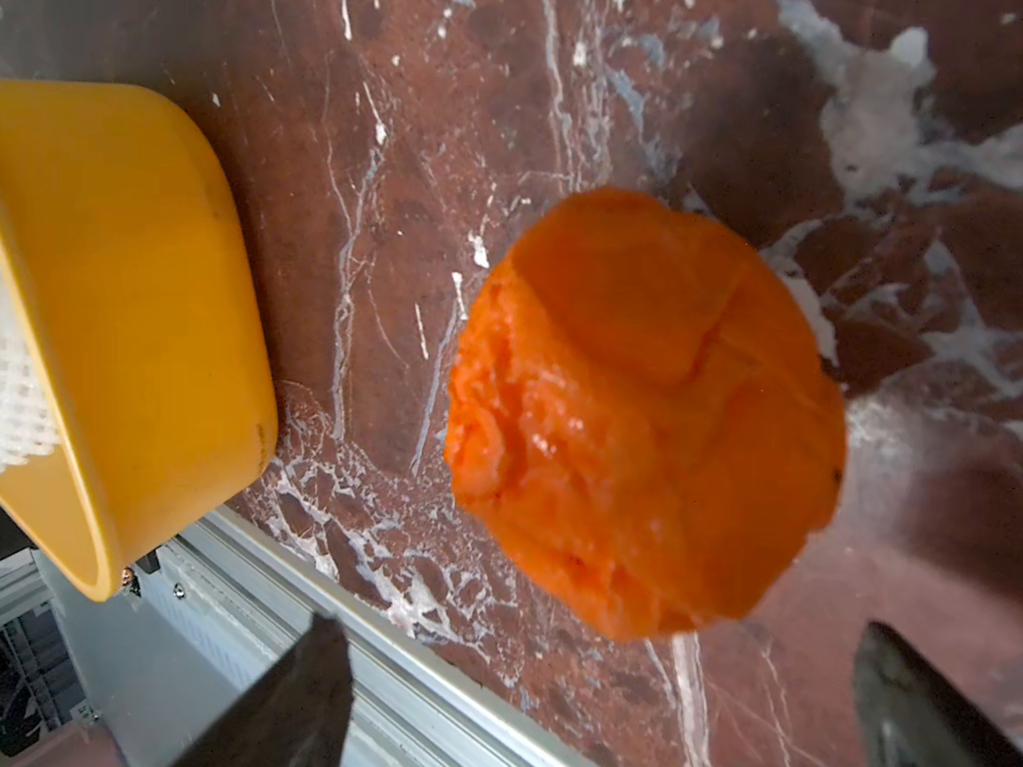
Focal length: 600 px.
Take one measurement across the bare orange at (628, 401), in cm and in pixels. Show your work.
True size ≈ 5.4 cm
Edge pixels: (487, 277), (799, 553)
Size in the image = √((799 − 487)² + (553 − 277)²) = 417 px
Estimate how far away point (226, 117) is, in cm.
19.5
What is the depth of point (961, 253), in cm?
9.2
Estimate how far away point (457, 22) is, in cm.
13.3
